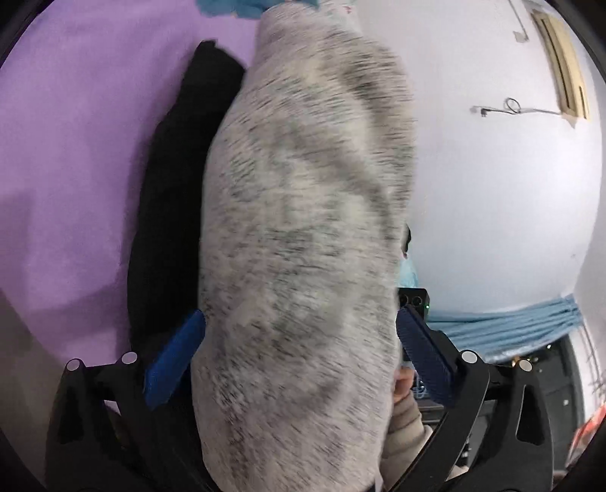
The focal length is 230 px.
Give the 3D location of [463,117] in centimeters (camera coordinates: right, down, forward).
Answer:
(98.3, -79.0, 98.3)

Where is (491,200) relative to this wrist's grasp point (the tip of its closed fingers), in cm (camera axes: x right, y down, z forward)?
(130.9, -36.0, 104.7)

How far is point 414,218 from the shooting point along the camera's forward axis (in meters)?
1.472

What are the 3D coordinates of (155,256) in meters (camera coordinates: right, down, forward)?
(-0.094, 0.005, 0.131)

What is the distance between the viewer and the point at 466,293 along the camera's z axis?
1603mm

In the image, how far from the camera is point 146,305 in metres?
0.124

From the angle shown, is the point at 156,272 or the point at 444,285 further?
the point at 444,285

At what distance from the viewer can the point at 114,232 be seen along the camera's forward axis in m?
0.111

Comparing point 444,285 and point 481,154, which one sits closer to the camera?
point 481,154

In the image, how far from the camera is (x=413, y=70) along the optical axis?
942 mm

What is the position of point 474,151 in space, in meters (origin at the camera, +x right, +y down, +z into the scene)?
(1.086, -0.607, 1.070)

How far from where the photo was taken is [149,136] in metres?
0.135

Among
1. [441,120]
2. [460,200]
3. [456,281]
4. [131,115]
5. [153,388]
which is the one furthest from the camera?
[456,281]

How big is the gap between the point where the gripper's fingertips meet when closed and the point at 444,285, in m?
1.952

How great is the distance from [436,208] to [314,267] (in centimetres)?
158.5

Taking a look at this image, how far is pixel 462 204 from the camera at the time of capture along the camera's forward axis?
1.284 m

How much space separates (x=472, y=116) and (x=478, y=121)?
5.7 cm

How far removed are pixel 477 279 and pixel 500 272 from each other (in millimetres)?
239

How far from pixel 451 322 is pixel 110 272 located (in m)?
2.269

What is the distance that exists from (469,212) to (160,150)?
1.717m

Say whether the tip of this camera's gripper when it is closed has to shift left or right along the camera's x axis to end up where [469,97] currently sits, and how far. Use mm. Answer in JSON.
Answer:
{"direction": "right", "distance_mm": 1006}

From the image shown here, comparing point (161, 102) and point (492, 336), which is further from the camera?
point (492, 336)

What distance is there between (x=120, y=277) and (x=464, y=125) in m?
1.617

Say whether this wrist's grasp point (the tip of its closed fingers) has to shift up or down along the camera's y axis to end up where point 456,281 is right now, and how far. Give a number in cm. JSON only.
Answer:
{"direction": "down", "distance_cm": 23.2}

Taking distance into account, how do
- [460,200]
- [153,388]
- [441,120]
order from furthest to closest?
[460,200] > [441,120] > [153,388]

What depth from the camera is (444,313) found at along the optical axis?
70.28 inches

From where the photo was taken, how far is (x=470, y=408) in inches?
1.59
